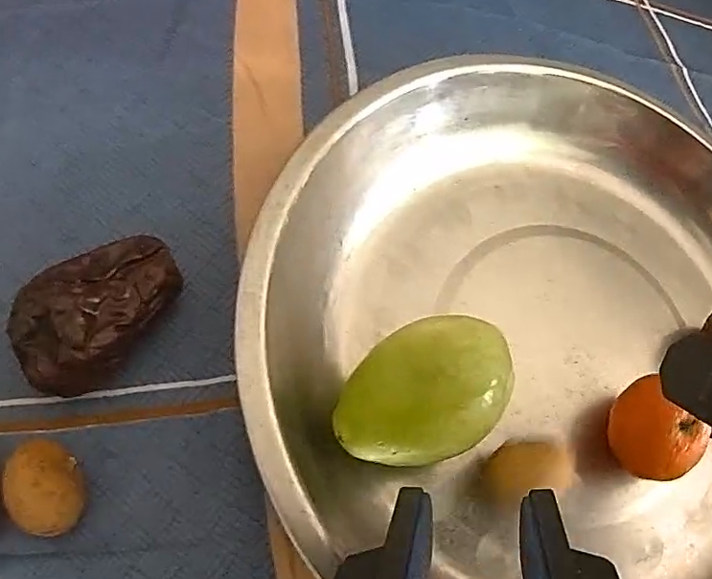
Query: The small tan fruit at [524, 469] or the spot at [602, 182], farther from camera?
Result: Farther: the spot at [602, 182]
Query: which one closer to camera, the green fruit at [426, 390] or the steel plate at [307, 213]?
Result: I'd say the green fruit.
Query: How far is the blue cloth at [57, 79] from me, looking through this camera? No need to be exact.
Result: Estimated at 8 in.
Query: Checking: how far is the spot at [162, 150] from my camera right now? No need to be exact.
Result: The spot at [162, 150] sits about 8 in away.
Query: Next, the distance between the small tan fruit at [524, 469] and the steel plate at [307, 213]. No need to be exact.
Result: Estimated: 4 in.
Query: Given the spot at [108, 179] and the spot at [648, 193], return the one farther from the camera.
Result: The spot at [648, 193] is further.
